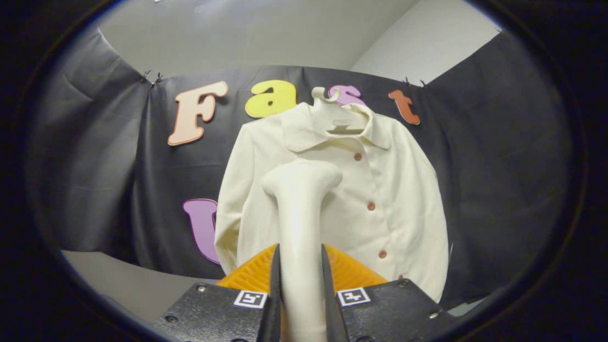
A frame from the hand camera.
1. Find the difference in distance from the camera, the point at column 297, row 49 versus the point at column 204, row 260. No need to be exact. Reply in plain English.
Measured from the camera, the point at column 297, row 49 sits behind the point at column 204, row 260 by 1352 mm.
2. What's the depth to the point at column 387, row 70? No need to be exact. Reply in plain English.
The camera is separated from the point at column 387, row 70 by 1658 mm.
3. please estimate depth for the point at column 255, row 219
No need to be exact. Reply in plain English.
The point at column 255, row 219 has a depth from the camera of 241 mm.
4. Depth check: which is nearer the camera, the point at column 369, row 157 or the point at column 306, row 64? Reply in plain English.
Of the point at column 369, row 157 and the point at column 306, row 64, the shallower in depth is the point at column 369, row 157.
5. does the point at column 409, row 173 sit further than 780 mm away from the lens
Nope
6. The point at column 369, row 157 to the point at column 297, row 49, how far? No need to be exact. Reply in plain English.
Straight-line distance, the point at column 369, row 157 to the point at column 297, row 49: 2405 mm.
